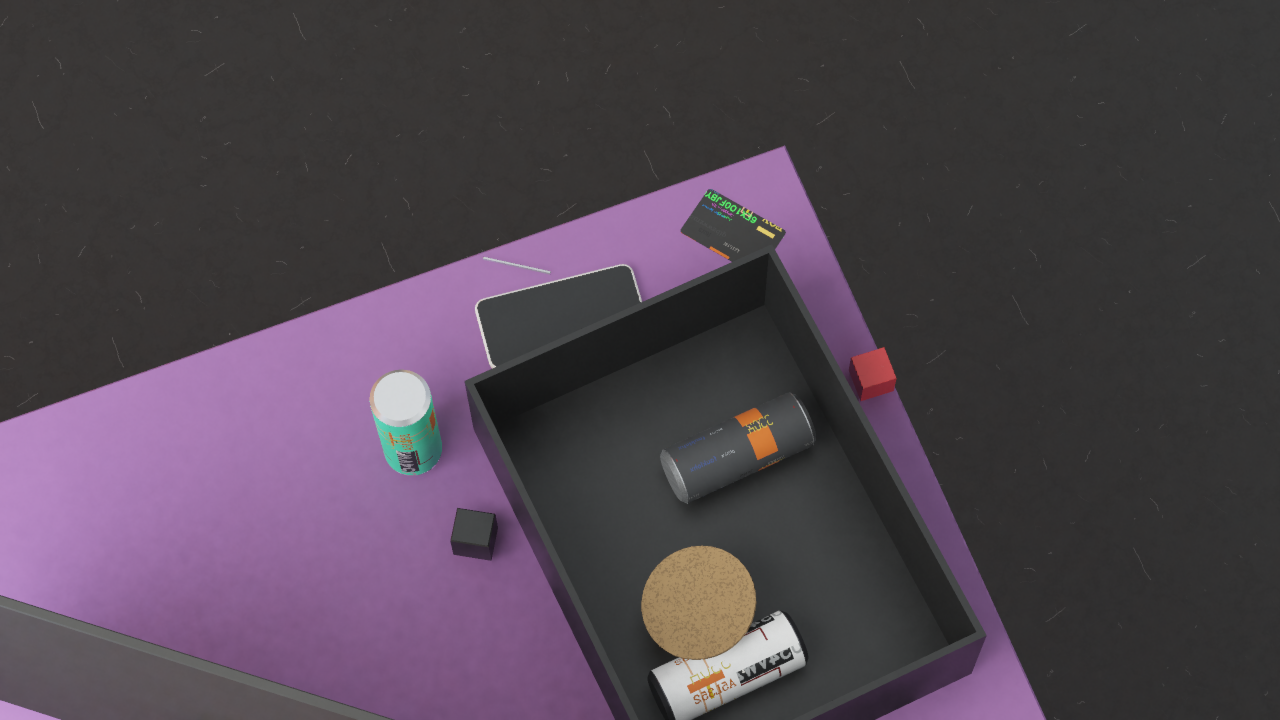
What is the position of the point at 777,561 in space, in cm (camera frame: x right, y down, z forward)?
(12.3, 18.0, 237.1)

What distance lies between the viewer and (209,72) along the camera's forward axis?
359.0 centimetres

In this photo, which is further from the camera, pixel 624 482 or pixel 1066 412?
pixel 1066 412

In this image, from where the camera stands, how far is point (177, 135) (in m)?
3.555

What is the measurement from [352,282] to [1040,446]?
915 mm

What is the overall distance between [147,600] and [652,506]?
45.8cm

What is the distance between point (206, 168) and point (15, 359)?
35.8 cm

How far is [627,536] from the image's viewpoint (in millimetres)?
2382

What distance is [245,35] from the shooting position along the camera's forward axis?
3.611 metres

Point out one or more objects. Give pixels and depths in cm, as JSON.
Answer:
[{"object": "cube", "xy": [872, 374], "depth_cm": 240.7}, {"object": "coaster", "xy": [698, 602], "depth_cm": 230.0}]

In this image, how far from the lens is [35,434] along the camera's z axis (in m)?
2.427

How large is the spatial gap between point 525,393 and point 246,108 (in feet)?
4.295

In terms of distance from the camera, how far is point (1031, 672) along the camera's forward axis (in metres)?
3.265

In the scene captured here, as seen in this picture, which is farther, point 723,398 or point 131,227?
point 131,227

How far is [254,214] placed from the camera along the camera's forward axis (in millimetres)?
3510

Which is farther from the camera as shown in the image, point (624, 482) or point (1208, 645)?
point (1208, 645)

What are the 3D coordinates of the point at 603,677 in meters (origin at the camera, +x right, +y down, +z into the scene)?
(-0.031, 0.270, 2.261)

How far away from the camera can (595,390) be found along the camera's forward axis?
2.435 meters
